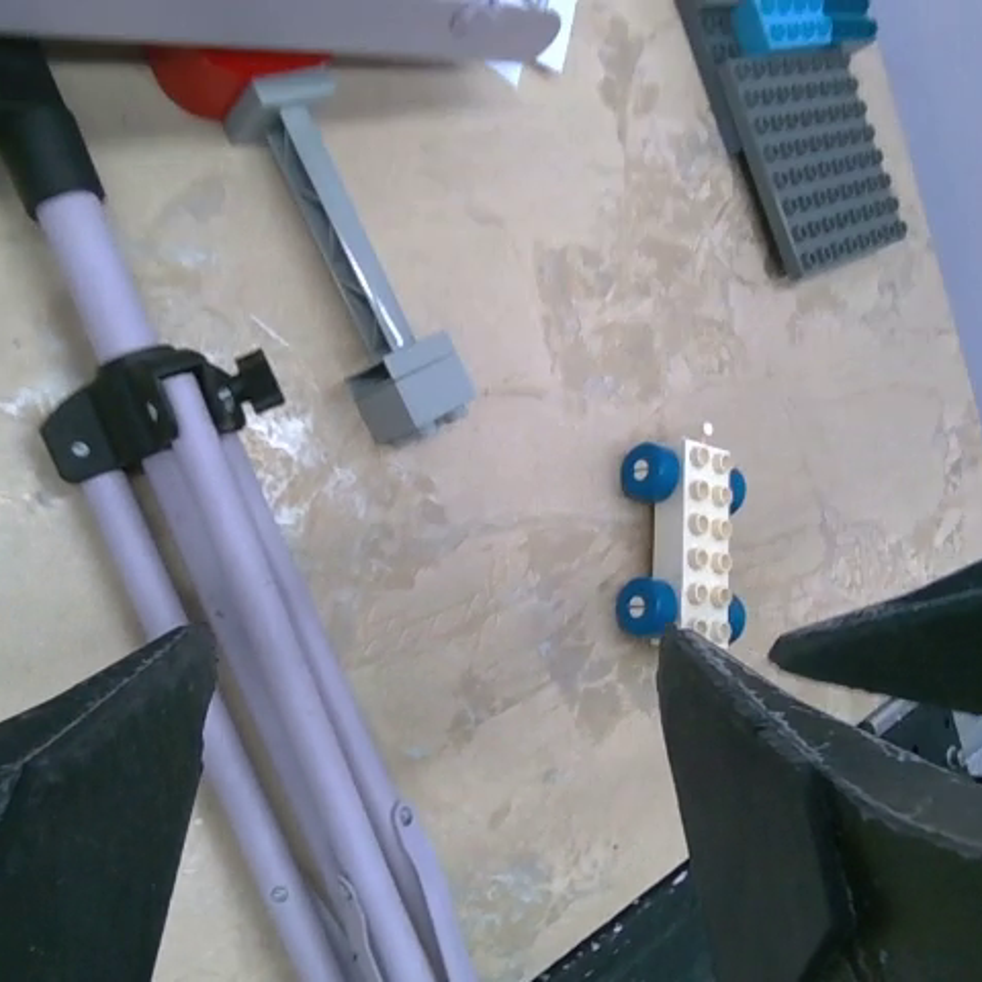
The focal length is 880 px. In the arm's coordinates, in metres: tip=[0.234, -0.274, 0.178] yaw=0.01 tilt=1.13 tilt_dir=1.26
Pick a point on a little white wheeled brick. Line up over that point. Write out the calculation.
Little white wheeled brick: pixel (696, 545)
Going straight down, the gripper lands at: (157, 651)
Error right in the image ≈ 0.232 m
Error up in the image ≈ 0.052 m
Image right, in the arm's axes = (cos(yaw), sin(yaw)) = (cos(0.01), sin(0.01)) = (1.000, 0.010)
Image up, in the arm's axes = (-sin(yaw), cos(yaw)) = (-0.010, 1.000)
Move = error right · image right + error up · image up = 0.232 · (1.000, 0.010) + 0.052 · (-0.010, 1.000) = (0.231, 0.054) m
New position = tip + move = (0.234, -0.274) + (0.231, 0.054) = (0.465, -0.220) m
Distance to move = √(0.231² + 0.054²) = 0.237 m
Lined up already (within 0.02 m)? 0.237 ≥ 0.02, so no
